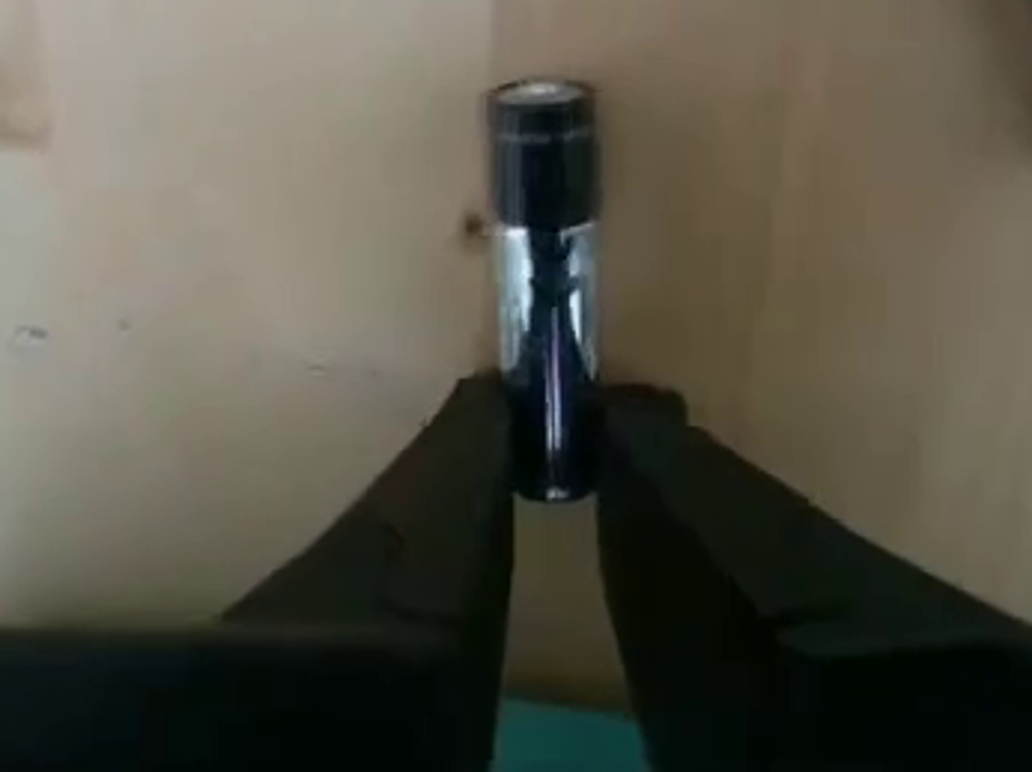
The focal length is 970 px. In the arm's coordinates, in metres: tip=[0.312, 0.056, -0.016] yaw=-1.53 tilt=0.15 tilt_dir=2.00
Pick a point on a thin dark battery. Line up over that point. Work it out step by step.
Thin dark battery: pixel (541, 278)
Going straight down, the gripper lands at: (572, 425)
Offset right in the image ≈ -0.003 m
Offset up in the image ≈ 0.024 m
Image right, in the arm's axes = (cos(yaw), sin(yaw)) = (cos(-1.53), sin(-1.53)) = (0.041, -0.999)
Image up, in the arm's axes = (-sin(yaw), cos(yaw)) = (0.999, 0.041)
Move = offset right * image right + offset up * image up = -0.003 * (0.041, -0.999) + 0.024 * (0.999, 0.041) = (0.024, 0.004) m
Target = tip + move = (0.312, 0.056) + (0.024, 0.004) = (0.336, 0.060) m
Distance to move = sqrt(0.024^2 + 0.004^2) = 0.024 m
Already lined up (within 0.02 m)? 0.024 >= 0.02, so no
